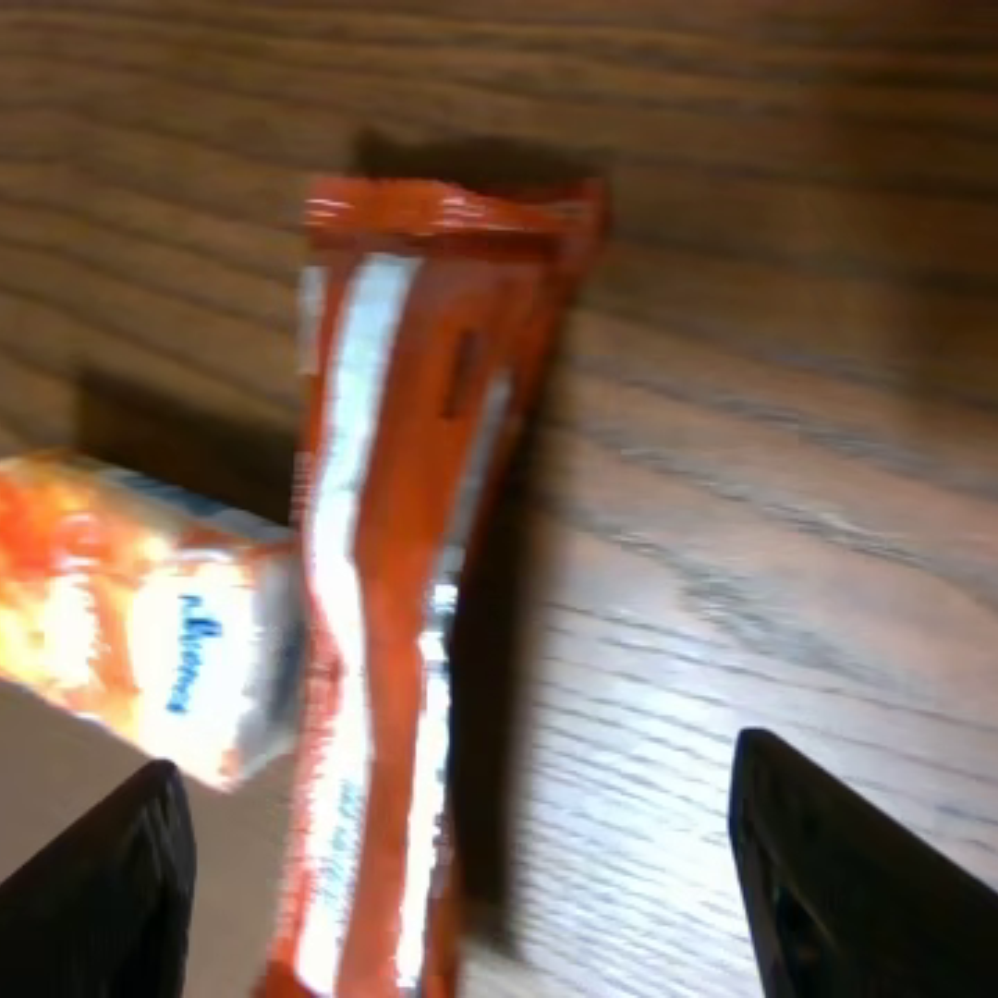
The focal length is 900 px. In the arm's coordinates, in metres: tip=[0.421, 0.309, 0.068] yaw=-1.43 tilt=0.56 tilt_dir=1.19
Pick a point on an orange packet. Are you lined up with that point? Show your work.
Orange packet: pixel (439, 278)
Where the gripper would land: (637, 634)
Error right in the picture: about -0.028 m
Error up in the picture: about 0.060 m
Picture right, in the arm's axes = (cos(yaw), sin(yaw)) = (cos(-1.43), sin(-1.43)) = (0.140, -0.990)
Picture up, in the arm's axes = (-sin(yaw), cos(yaw)) = (0.990, 0.140)
Move = error right * picture right + error up * picture up = -0.028 * (0.140, -0.990) + 0.060 * (0.990, 0.140) = (0.055, 0.036) m
New position = tip + move = (0.421, 0.309) + (0.055, 0.036) = (0.476, 0.345) m
Distance to move = sqrt(0.055^2 + 0.036^2) = 0.066 m
Lined up (within 0.02 m)? 0.066 >= 0.02, so no
